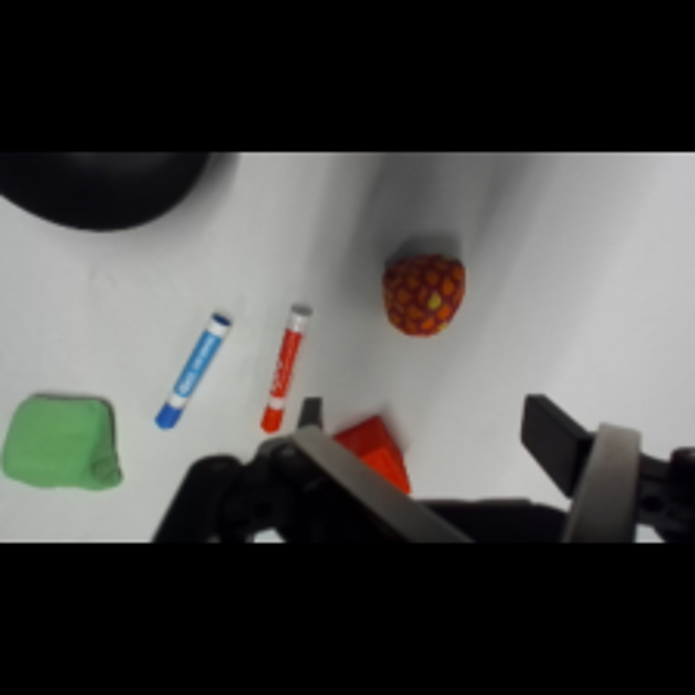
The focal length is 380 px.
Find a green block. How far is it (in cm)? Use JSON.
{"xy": [63, 442], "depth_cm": 33.3}
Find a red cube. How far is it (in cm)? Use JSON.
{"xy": [373, 451], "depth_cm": 32.9}
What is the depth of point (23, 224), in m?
0.296
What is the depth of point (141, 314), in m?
0.323
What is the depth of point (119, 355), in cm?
33.5
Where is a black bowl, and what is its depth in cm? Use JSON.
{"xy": [100, 190], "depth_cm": 27.3}
